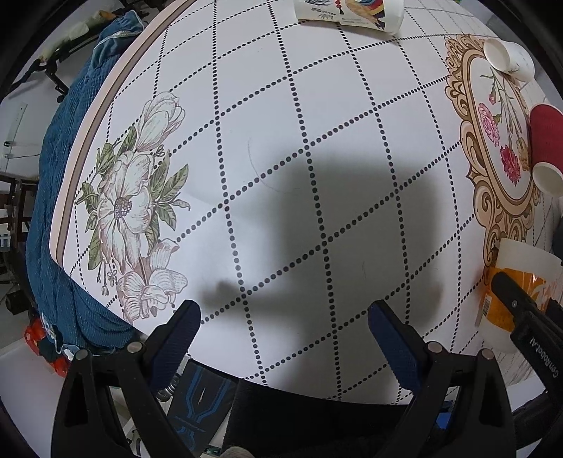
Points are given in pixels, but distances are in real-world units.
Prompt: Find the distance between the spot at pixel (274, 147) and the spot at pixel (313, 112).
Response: I'd say 3.8 cm.

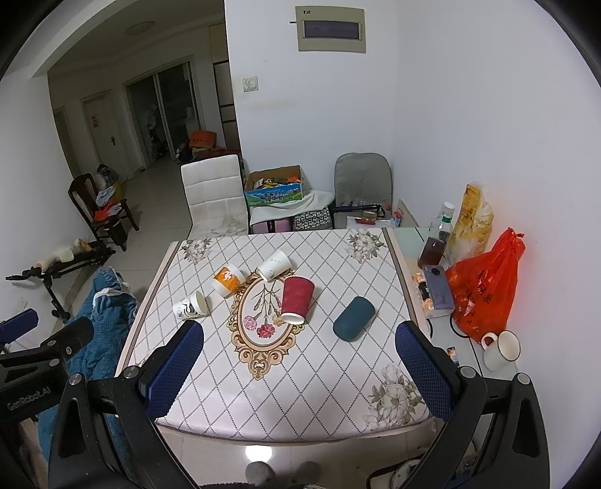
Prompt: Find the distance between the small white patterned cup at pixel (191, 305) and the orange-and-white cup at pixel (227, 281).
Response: I'd say 12.8 cm.

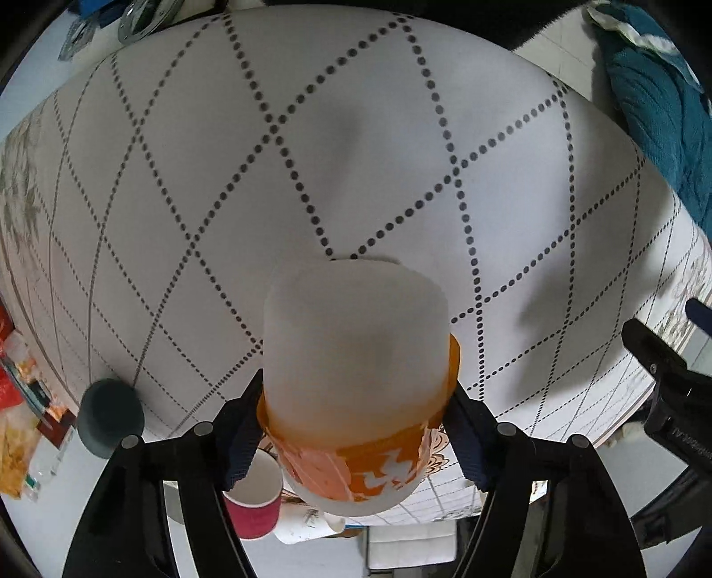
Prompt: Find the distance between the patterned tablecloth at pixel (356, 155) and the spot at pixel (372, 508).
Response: I'd say 14.0 cm.

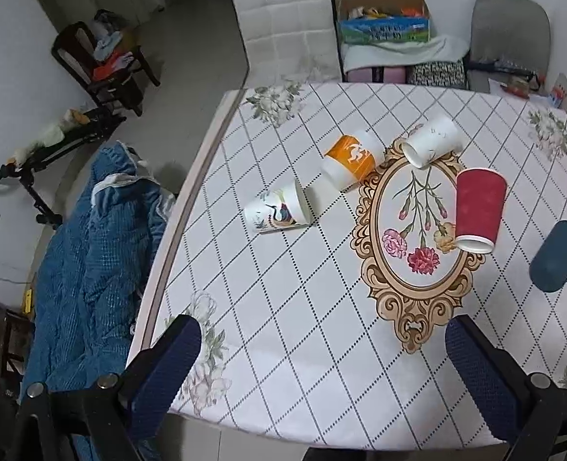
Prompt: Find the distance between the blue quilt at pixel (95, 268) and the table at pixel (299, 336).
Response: I'd say 78.4 cm.

